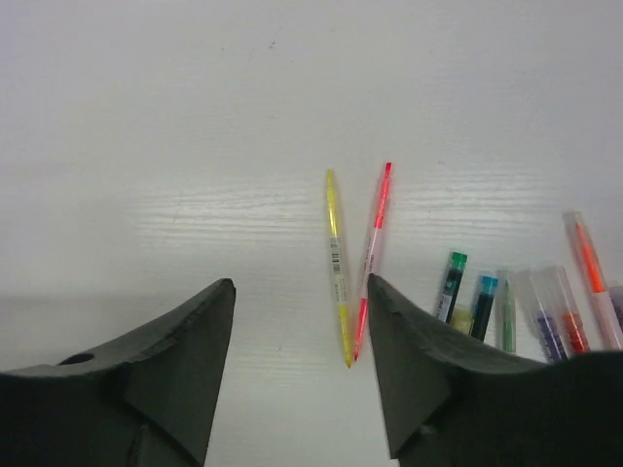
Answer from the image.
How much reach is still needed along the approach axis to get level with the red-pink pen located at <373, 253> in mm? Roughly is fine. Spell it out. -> Seventy-six millimetres.
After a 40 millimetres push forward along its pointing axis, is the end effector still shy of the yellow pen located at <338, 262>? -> Yes.
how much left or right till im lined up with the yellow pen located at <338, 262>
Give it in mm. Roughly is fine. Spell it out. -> Right by twenty-two millimetres.
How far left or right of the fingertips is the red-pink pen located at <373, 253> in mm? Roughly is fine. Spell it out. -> Right by forty-six millimetres.
